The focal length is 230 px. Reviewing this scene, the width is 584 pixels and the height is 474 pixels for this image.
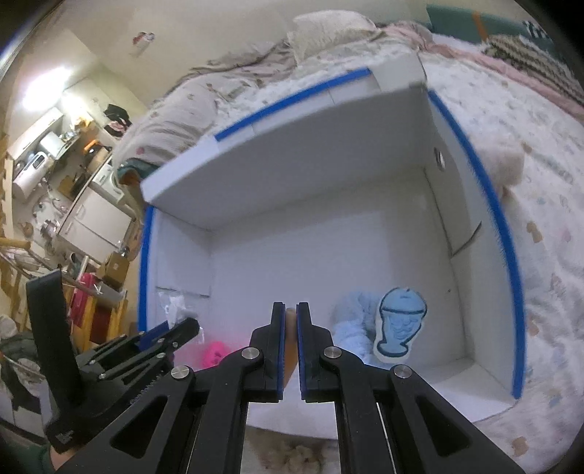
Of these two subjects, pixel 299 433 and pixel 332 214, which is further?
pixel 332 214

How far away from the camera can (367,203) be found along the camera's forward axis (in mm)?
244

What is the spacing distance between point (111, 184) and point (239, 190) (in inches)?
113.71

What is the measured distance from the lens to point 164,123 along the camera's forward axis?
1.688ft

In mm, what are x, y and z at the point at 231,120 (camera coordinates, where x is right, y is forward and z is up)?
(-219, 706, 491)

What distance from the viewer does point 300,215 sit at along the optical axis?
0.920 feet

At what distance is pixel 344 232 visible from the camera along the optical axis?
0.817 feet

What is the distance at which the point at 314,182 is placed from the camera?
248 mm

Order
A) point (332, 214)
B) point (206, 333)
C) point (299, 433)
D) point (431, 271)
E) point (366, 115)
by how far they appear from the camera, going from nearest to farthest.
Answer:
point (299, 433) < point (366, 115) < point (431, 271) < point (332, 214) < point (206, 333)

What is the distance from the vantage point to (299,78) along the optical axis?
2.277 feet

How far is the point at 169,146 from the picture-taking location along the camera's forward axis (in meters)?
0.504

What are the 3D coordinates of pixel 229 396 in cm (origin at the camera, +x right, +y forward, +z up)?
(-1.8, 5.4, -4.2)

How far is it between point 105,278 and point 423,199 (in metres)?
2.308

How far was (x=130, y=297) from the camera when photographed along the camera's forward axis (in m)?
1.510

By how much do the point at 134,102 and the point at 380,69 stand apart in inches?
153.09

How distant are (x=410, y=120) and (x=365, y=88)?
0.717 ft

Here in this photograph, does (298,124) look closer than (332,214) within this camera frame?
Yes

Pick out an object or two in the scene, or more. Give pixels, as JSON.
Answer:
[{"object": "pale patterned fleece", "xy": [540, 153]}]
